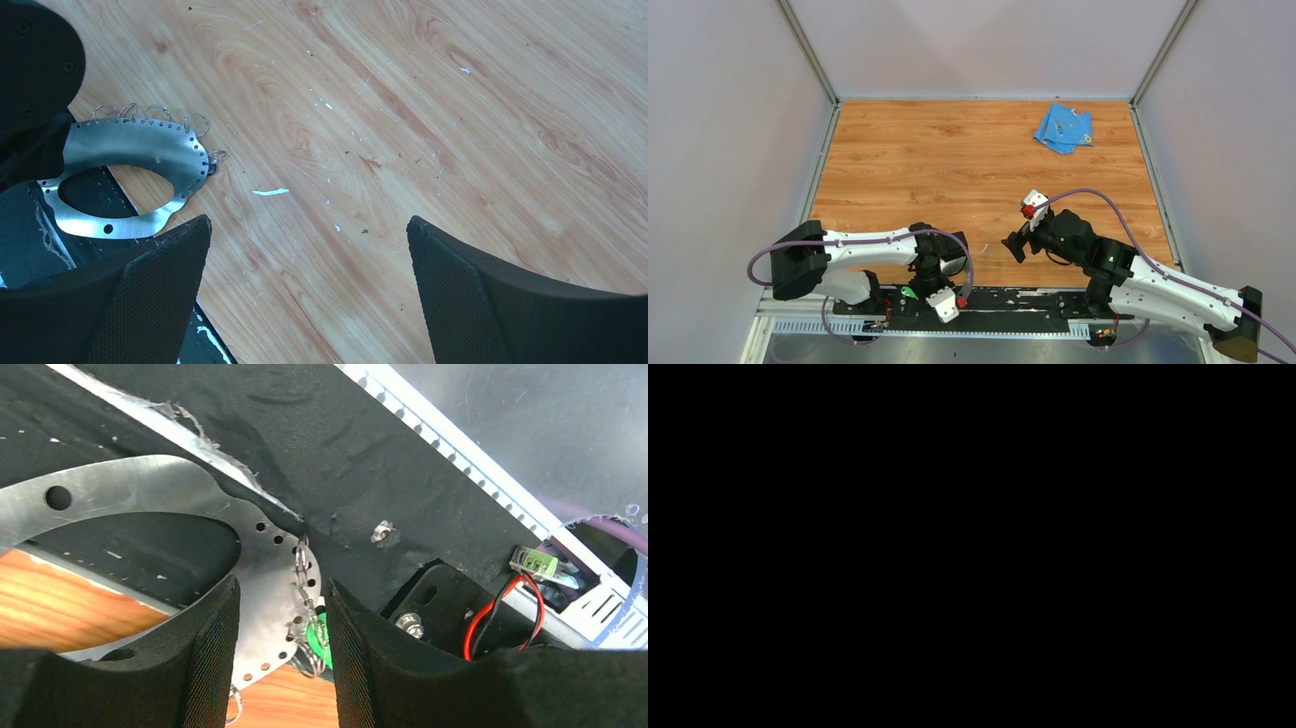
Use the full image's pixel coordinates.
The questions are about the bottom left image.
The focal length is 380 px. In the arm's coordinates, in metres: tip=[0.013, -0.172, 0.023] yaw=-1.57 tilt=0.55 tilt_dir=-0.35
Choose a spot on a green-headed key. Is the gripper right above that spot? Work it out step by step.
Green-headed key: pixel (312, 637)
Going straight down, the gripper lands at: (272, 562)
Gap right in the picture ≈ 0.019 m
Gap up in the picture ≈ -0.041 m
Picture right, in the arm's axes = (cos(yaw), sin(yaw)) = (cos(-1.57), sin(-1.57)) = (0.001, -1.000)
Picture up, in the arm's axes = (-sin(yaw), cos(yaw)) = (1.000, 0.001)
Move = gap right × picture right + gap up × picture up = 0.019 × (0.001, -1.000) + (-0.041) × (1.000, 0.001) = (-0.041, -0.019) m
New position = tip + move = (0.013, -0.172) + (-0.041, -0.019) = (-0.028, -0.191) m
Distance to move = √((-0.041)² + (-0.019)²) = 0.045 m
Lined up (within 0.02 m)? 0.045 ≥ 0.02, so no
